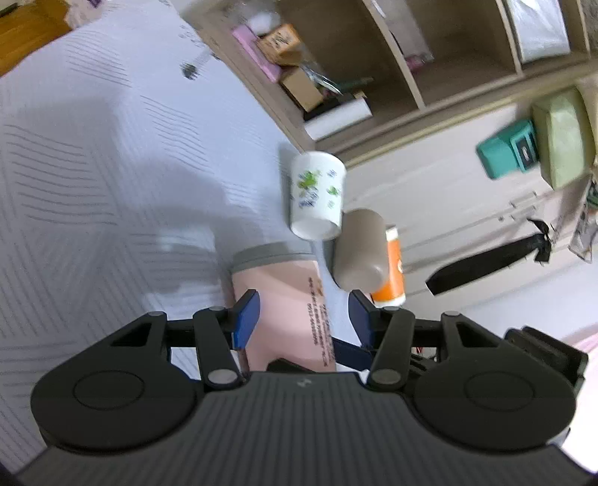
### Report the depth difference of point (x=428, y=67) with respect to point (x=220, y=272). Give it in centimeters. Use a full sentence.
Along the optical axis, point (x=428, y=67) is offset behind point (x=220, y=272) by 48.9 cm.

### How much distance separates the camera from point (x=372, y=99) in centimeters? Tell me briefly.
The camera's distance to point (x=372, y=99) comes out to 73.1 cm.

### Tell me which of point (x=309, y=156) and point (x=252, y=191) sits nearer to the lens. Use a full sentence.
Of point (x=309, y=156) and point (x=252, y=191), nearest the camera position is point (x=252, y=191).

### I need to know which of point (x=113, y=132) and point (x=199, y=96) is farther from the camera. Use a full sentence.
Of point (x=113, y=132) and point (x=199, y=96), the more distant from the viewpoint is point (x=199, y=96).

